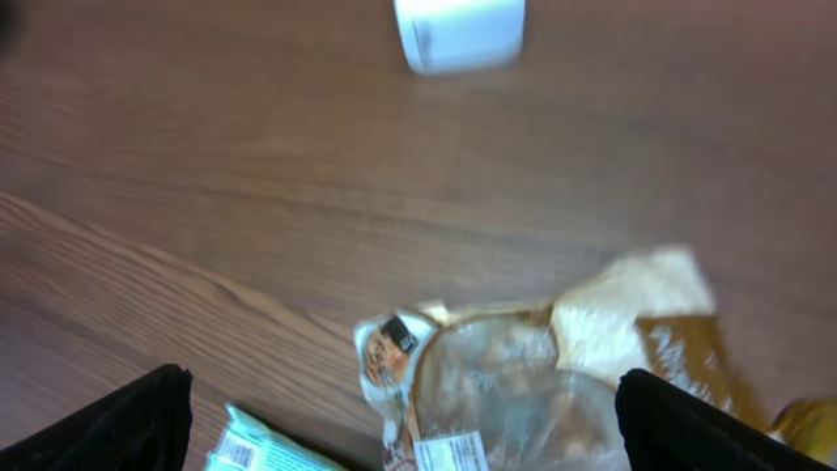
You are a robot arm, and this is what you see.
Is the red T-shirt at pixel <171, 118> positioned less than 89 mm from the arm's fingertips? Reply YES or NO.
This image doesn't seem to have a red T-shirt in it.
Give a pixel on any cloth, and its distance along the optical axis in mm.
I can't find the cloth in this picture.
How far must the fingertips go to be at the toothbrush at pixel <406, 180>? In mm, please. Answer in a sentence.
This image doesn't seem to have a toothbrush in it.
Where in the image do you see any bag, and how far from the camera (in mm)?
<523, 385>, 244 mm
Q: in the gripper's own frame, how should the end effector translate to align with the teal packet at pixel <268, 449>? In mm, please. Answer in a sentence.
In the plane normal to the approach direction, the tool must move to align with the teal packet at pixel <268, 449> by 93 mm left and 163 mm down.
